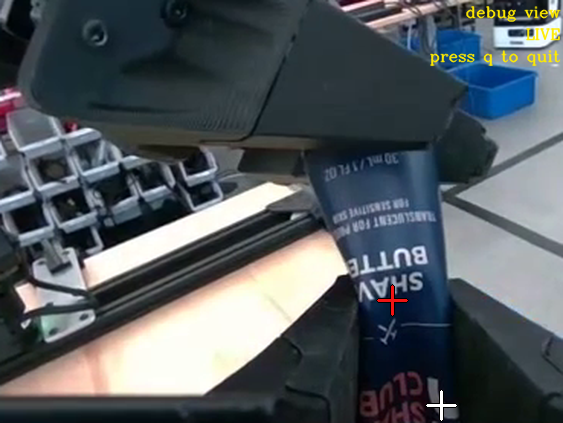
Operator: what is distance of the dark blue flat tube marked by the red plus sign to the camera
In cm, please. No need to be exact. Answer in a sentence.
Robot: The dark blue flat tube marked by the red plus sign is at a depth of 9 centimetres.
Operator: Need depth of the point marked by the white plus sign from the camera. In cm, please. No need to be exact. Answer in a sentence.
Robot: The camera is separated from the point marked by the white plus sign by 8 centimetres.
